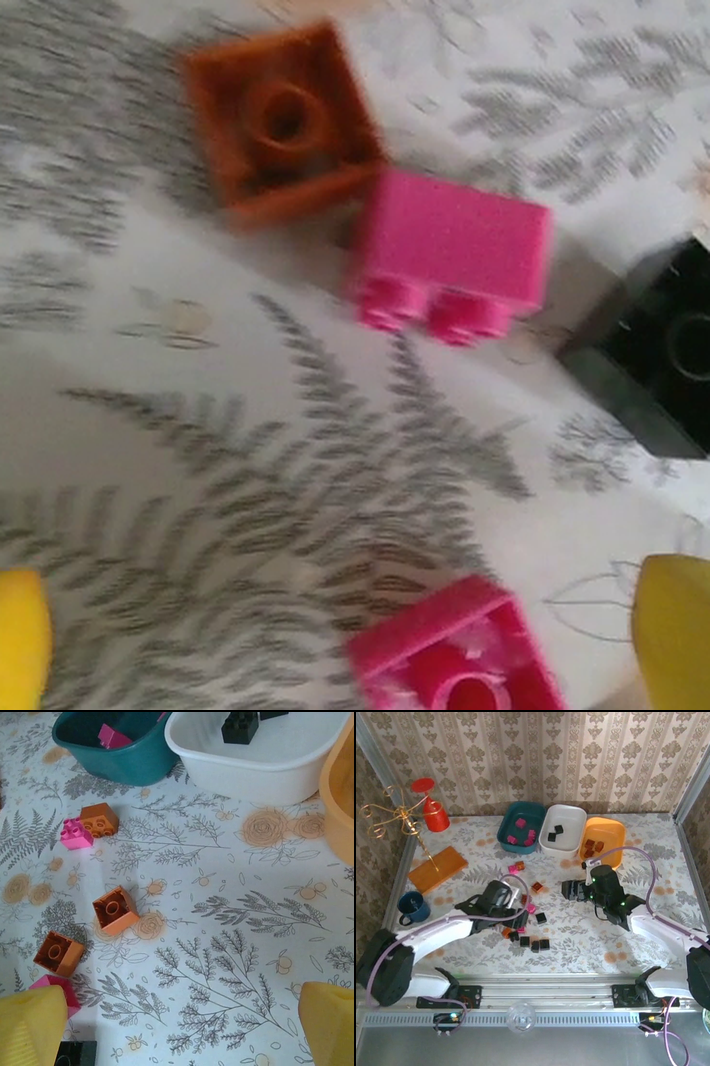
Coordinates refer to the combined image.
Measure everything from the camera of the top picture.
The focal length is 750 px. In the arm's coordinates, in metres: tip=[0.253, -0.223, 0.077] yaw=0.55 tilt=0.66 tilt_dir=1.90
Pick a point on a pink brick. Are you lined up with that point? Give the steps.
Pink brick: pixel (466, 691)
Spot straight below the gripper: (288, 551)
Error right in the image ≈ 0.029 m
Error up in the image ≈ -0.024 m
Image right, in the arm's axes = (cos(yaw), sin(yaw)) = (cos(0.55), sin(0.55)) = (0.853, 0.523)
Image up, in the arm's axes = (-sin(yaw), cos(yaw)) = (-0.523, 0.853)
Move = error right · image right + error up · image up = 0.029 · (0.853, 0.523) + (-0.024) · (-0.523, 0.853) = (0.037, -0.005) m
Goal = tip + move = (0.253, -0.223) + (0.037, -0.005) = (0.290, -0.228) m
Length of the move = √(0.037² + (-0.005)²) = 0.037 m
Lined up (within 0.02 m)? 0.037 ≥ 0.02, so no
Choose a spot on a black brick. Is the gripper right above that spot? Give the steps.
Black brick: pixel (678, 344)
Spot straight below the gripper: (288, 551)
Error right in the image ≈ 0.073 m
Error up in the image ≈ 0.039 m
Image right, in the arm's axes = (cos(yaw), sin(yaw)) = (cos(0.55), sin(0.55)) = (0.853, 0.523)
Image up, in the arm's axes = (-sin(yaw), cos(yaw)) = (-0.523, 0.853)
Move = error right · image right + error up · image up = 0.073 · (0.853, 0.523) + 0.039 · (-0.523, 0.853) = (0.042, 0.071) m
Goal = tip + move = (0.253, -0.223) + (0.042, 0.071) = (0.295, -0.152) m
Length of the move = √(0.042² + 0.071²) = 0.082 m
Lined up (within 0.02 m)? 0.082 ≥ 0.02, so no
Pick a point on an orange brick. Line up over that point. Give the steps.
Orange brick: pixel (282, 122)
Spot straight below the gripper: (288, 551)
Error right in the image ≈ -0.004 m
Error up in the image ≈ 0.082 m
Image right, in the arm's axes = (cos(yaw), sin(yaw)) = (cos(0.55), sin(0.55)) = (0.853, 0.523)
Image up, in the arm's axes = (-sin(yaw), cos(yaw)) = (-0.523, 0.853)
Move = error right · image right + error up · image up = -0.004 · (0.853, 0.523) + 0.082 · (-0.523, 0.853) = (-0.046, 0.068) m
Goal = tip + move = (0.253, -0.223) + (-0.046, 0.068) = (0.207, -0.155) m
Length of the move = √((-0.046)² + 0.068²) = 0.082 m
Lined up to begin with (within 0.02 m)? 0.082 ≥ 0.02, so no
